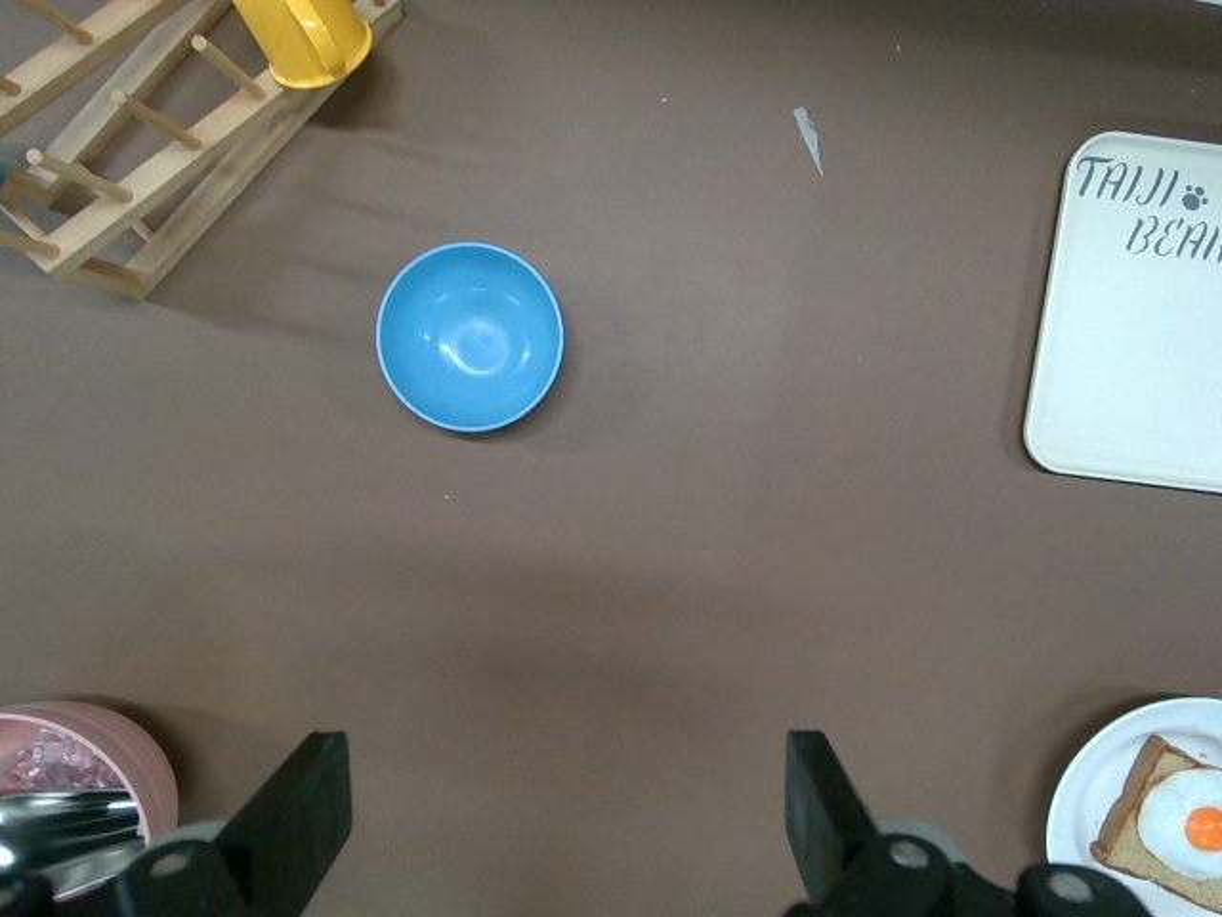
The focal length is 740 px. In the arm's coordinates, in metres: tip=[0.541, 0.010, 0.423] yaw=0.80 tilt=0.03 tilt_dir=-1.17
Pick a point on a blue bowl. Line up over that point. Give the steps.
Blue bowl: at (468, 319)
Where the gripper would land: (610, 486)
Gap right in the image: about -0.105 m
Gap up in the image: about 0.131 m
Image right, in the arm's axes = (cos(yaw), sin(yaw)) = (cos(0.80), sin(0.80)) = (0.697, 0.717)
Image up, in the arm's axes = (-sin(yaw), cos(yaw)) = (-0.717, 0.697)
Move = gap right * image right + gap up * image up = -0.105 * (0.697, 0.717) + 0.131 * (-0.717, 0.697) = (-0.167, 0.016) m
Target = tip + move = (0.541, 0.010) + (-0.167, 0.016) = (0.374, 0.026) m
Length of the move = sqrt((-0.167)^2 + 0.016^2) = 0.168 m
Lined up to begin with (within 0.02 m)? 0.168 >= 0.02, so no
